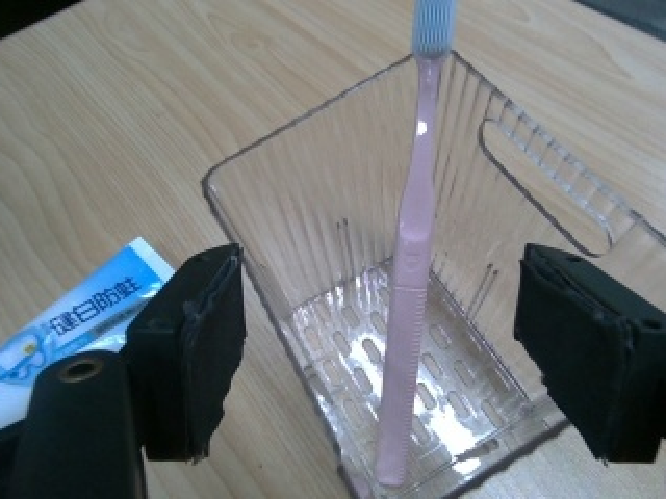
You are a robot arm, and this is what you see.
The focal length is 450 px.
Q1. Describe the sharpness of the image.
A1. Slightly soft and grainy.

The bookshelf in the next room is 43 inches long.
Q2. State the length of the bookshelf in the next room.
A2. The bookshelf is 43 inches long.

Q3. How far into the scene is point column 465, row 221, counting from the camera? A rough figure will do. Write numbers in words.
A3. eighteen centimetres

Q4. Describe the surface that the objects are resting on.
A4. They are on a light brown surface with a wood grain.

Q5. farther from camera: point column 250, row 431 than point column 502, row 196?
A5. yes

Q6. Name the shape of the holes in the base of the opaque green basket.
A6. Elongated ovals, but the basket is clear, not green.

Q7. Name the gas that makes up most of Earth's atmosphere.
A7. Nitrogen.

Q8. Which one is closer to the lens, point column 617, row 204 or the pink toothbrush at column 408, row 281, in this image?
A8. point column 617, row 204

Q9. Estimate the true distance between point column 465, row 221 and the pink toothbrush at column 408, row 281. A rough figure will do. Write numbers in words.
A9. four centimetres

